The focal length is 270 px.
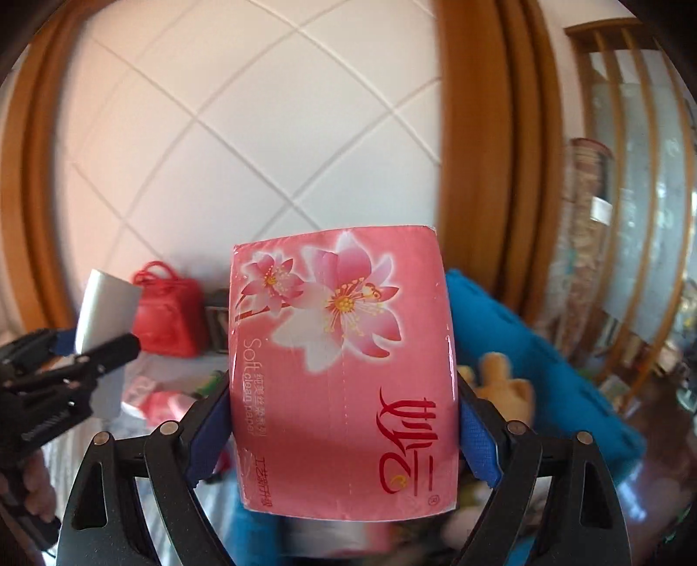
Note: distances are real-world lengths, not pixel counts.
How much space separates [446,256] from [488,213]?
0.619 ft

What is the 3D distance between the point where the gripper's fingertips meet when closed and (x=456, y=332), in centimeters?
50.0

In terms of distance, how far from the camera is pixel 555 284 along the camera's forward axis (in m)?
0.783

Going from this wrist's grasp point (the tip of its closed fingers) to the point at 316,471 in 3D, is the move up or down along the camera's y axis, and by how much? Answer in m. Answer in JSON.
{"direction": "down", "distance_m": 0.025}

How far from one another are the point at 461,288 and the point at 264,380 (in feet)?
1.767

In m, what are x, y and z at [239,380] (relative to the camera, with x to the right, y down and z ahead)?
(-0.039, 0.031, 0.092)

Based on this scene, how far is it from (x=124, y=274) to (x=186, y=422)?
3.306 feet

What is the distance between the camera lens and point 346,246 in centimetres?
10.2

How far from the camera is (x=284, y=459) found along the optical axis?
0.268ft

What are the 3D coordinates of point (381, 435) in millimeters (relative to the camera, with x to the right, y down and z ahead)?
(13, 47, 82)

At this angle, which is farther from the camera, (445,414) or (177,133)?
(177,133)

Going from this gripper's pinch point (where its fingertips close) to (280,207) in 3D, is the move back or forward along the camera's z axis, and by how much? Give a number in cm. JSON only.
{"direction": "forward", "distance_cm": 61.2}

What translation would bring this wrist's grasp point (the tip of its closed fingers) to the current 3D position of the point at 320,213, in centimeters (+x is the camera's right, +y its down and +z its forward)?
(-6.8, -28.2, 63.5)

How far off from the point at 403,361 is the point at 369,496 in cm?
5.1

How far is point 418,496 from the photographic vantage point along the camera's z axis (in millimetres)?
73

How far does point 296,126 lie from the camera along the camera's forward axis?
25.47 inches

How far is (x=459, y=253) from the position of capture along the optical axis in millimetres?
757

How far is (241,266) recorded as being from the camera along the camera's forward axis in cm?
10.6

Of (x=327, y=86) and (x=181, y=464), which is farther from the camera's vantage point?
(x=327, y=86)

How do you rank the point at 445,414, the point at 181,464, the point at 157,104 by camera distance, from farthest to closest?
1. the point at 157,104
2. the point at 445,414
3. the point at 181,464

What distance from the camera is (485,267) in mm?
748

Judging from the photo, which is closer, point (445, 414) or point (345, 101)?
point (445, 414)

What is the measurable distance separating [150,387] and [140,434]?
132mm

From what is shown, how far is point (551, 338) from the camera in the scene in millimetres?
880

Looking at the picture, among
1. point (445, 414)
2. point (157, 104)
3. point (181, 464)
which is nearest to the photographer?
point (181, 464)

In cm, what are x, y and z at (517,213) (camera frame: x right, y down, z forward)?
(54.4, -26.0, 68.1)

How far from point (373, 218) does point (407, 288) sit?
73.5cm
